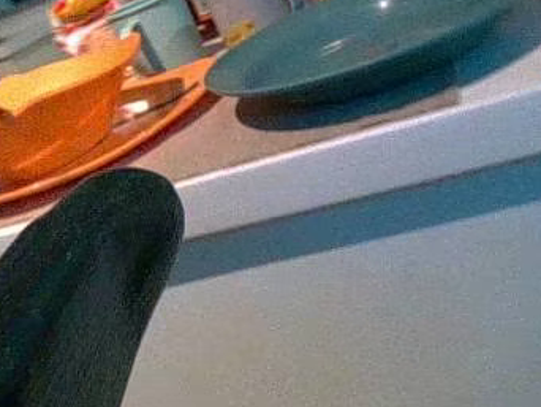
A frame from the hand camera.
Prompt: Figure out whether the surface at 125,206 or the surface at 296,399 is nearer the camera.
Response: the surface at 125,206

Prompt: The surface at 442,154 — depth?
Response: about 30.3 centimeters

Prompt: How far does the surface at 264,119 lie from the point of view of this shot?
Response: about 39.3 centimeters

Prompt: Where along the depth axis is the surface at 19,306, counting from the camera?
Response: about 6.6 centimeters

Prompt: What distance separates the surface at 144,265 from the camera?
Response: about 9.1 centimeters

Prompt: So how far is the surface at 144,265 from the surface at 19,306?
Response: about 2.6 centimeters

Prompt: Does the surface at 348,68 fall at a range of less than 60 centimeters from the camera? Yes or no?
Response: yes

